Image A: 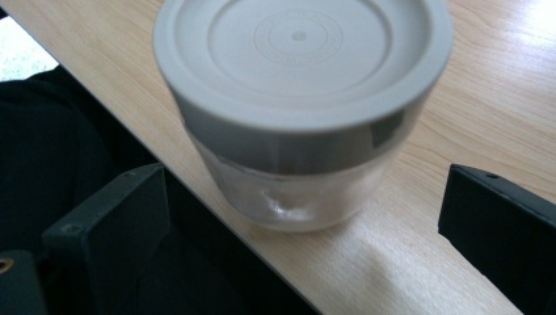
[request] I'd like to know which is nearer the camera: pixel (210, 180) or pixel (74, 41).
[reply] pixel (210, 180)
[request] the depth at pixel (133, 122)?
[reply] about 7 in
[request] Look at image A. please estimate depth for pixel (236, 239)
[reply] about 5 in
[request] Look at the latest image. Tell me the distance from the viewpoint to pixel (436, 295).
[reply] about 5 in
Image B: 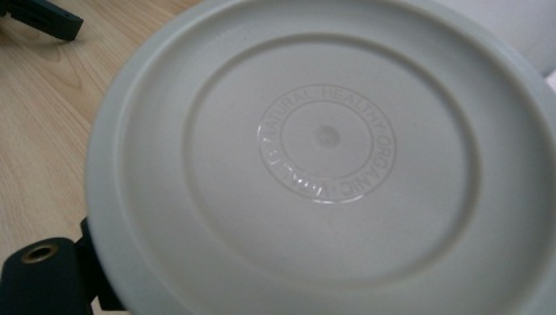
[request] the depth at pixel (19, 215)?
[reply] about 6 in
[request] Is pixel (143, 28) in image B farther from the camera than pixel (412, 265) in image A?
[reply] yes
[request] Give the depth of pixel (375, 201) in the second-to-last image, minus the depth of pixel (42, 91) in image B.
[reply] -3 in
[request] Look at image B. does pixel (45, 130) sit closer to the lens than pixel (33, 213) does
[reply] no
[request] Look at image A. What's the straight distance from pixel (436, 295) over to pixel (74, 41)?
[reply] about 11 in
